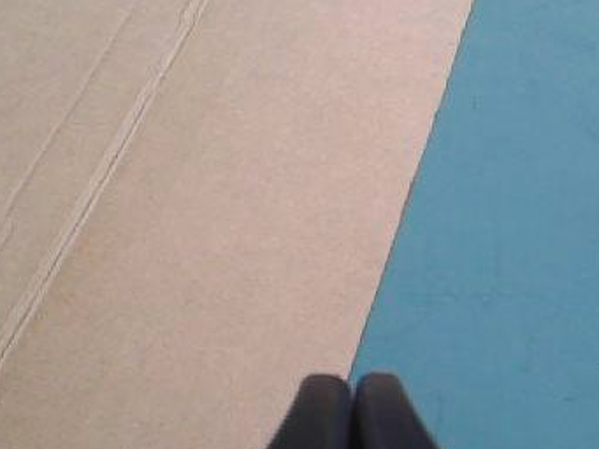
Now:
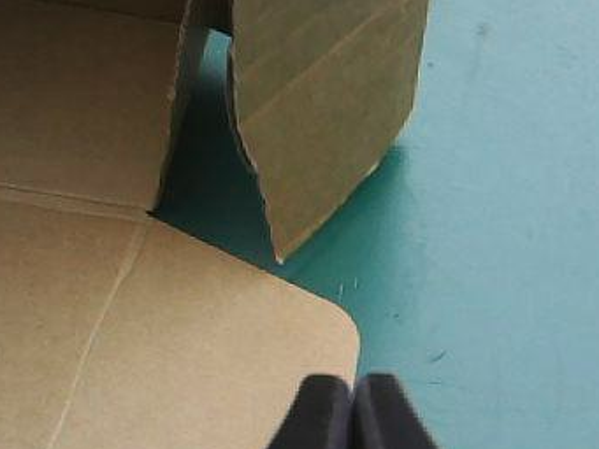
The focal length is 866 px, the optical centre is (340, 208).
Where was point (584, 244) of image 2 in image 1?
[533, 119]
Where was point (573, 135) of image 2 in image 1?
[529, 0]
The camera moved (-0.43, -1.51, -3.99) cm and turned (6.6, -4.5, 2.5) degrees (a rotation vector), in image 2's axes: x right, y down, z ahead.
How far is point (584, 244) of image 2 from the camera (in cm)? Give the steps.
Match in image 1: (533, 119)
Lens distortion: small
Without the rotation = (533, 119) rotated by (-6.6, 4.5, -2.5) degrees = (603, 208)
Shift in y = 208 − 244 = -36 px
Pixels from centre = 208 − 208 = 0 px
Depth = (focal length × move down − pixels from centre × move ahead) ÷ shift = (866 × (-1.51) − 0 × (-3.99)) ÷ (-36) = (-1307.66 − 0) ÷ (-36) = -1307.66 ÷ (-36) = 36.3 cm
